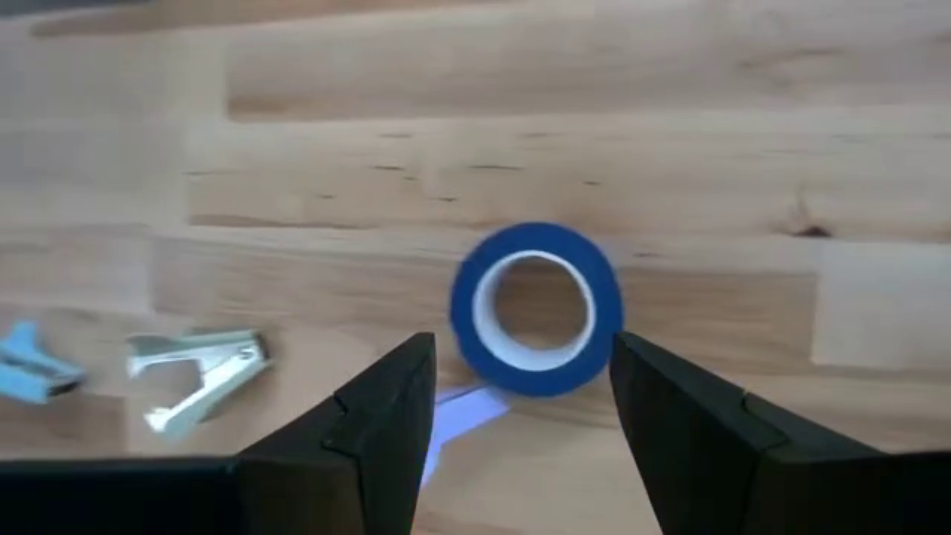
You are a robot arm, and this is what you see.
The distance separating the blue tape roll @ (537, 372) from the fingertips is 64 mm.
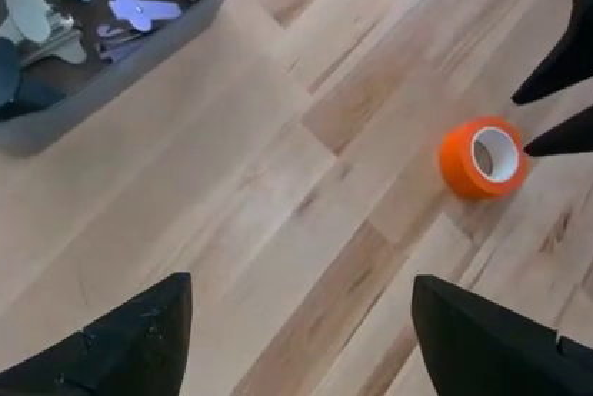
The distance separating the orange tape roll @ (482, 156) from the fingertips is 302 mm.
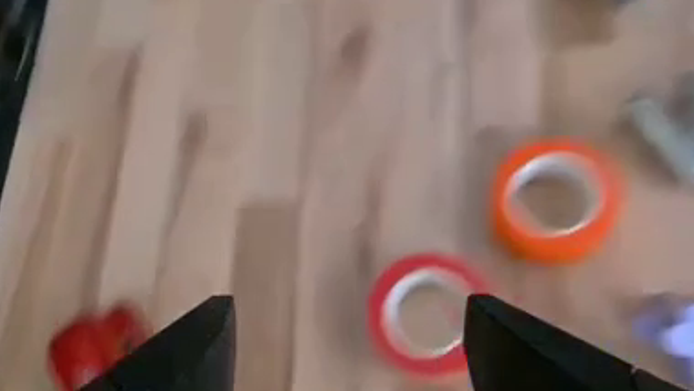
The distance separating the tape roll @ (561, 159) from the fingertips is 233 mm.
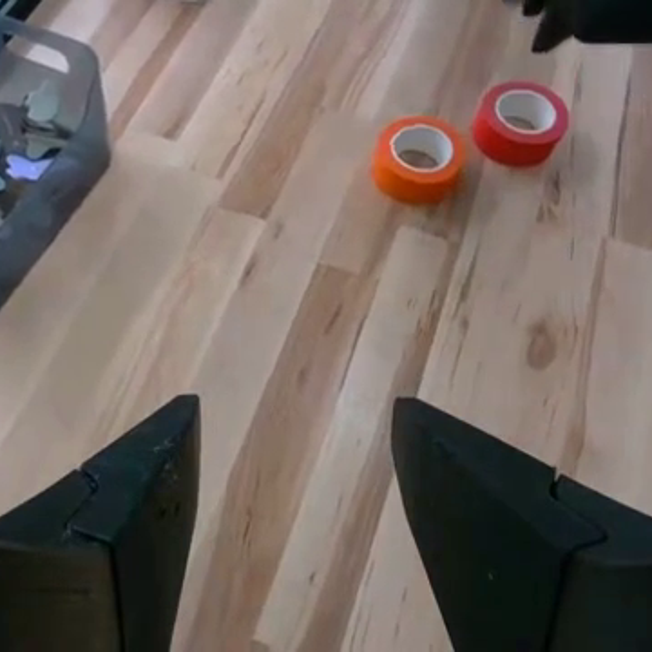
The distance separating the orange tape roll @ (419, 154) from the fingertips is 368 mm.
